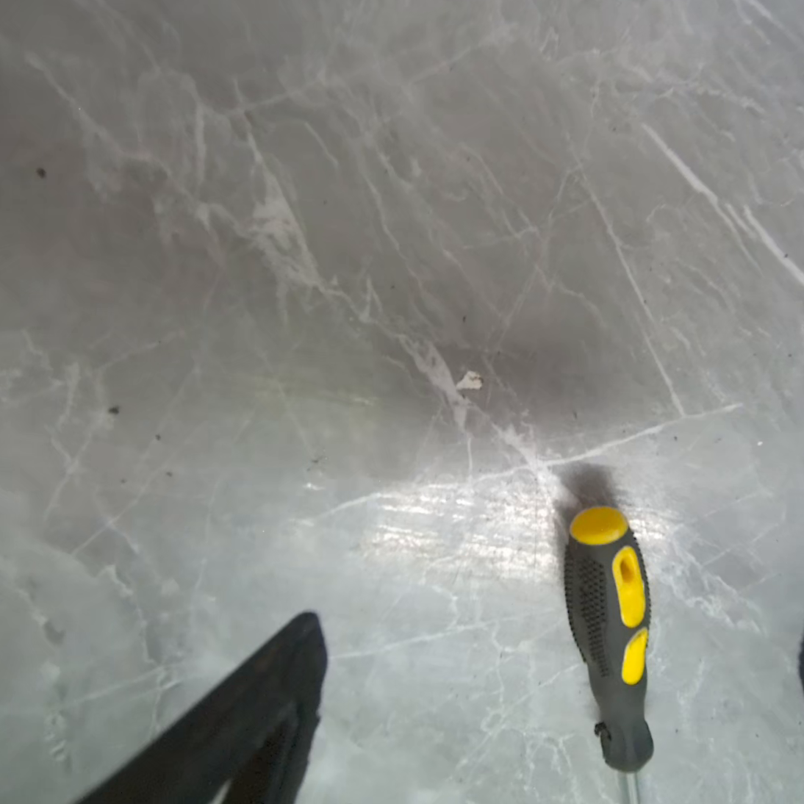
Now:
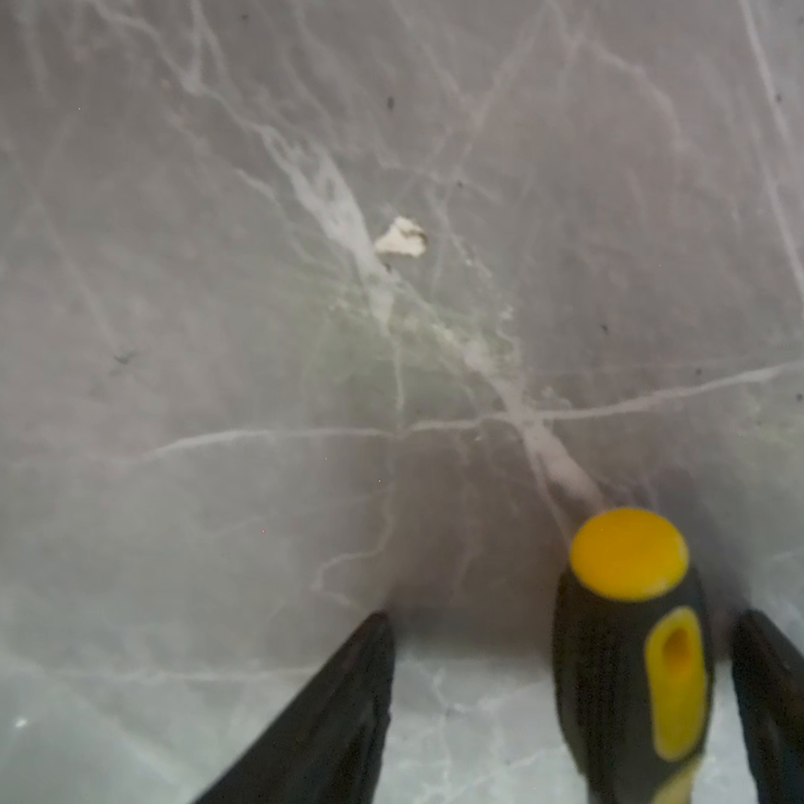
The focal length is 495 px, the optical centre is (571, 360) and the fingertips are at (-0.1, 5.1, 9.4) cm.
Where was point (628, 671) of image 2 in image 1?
[604, 580]
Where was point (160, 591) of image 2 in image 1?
[325, 600]
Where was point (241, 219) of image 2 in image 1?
[386, 380]
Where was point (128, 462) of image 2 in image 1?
[312, 520]
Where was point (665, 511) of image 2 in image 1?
[614, 506]
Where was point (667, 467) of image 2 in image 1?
[613, 483]
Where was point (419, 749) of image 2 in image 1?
[484, 684]
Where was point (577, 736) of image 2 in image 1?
[581, 625]
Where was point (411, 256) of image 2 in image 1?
[475, 389]
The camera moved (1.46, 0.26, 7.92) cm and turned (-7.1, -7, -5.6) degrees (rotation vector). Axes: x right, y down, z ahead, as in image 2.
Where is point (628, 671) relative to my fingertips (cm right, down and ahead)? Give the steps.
Same point in image 1: (604, 580)
Lens distortion: small
Corrected for the turn = (604, 580) rotated by (7.1, 7, 5.6) degrees = (644, 517)
Shift in y = 517 - 671 = -154 px
Pixels from centre = 517 - 360 = 157 px
Depth = (focal length * move down - pixels from centre * move ahead) / shift = (495 * 0.26 - 157 * 7.92) / (-154) = (128.7 - 1243.44) / (-154) = -1114.74 / (-154) = 7.2 cm
Right of the camera ≈ 0.8 cm
Down from the camera ≈ 4.3 cm
Offset = (right, down, depth) - fingertips = (0.8, 4.3, 7.2) - (-0.1, 5.1, 9.4) = (0.9, -0.8, -2.2) cm
Between the fingers? maybe
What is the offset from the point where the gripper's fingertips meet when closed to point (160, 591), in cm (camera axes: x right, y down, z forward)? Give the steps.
Same point in image 1: (325, 600)
Lens distortion: small
Corrected for the turn = (325, 600) rotated by (7.1, 7, 5.6) degrees = (389, 499)
Shift in x = 389 - 160 = 229 px
Pixels from centre = 389 - 571 = -182 px
Depth = (focal length * move right - pixels from centre * move ahead) / shift = (495 * 1.46 - (-182) * 7.92) / 229 = (722.7 - (-1441.44)) / 229 = 2164.14 / 229 = 9.5 cm
Right of the camera ≈ -7.9 cm
Down from the camera ≈ 4.1 cm
Offset = (right, down, depth) - fingertips = (-7.9, 4.1, 9.5) - (-0.1, 5.1, 9.4) = (-7.8, -1.0, 0.1) cm
Between the fingers? no
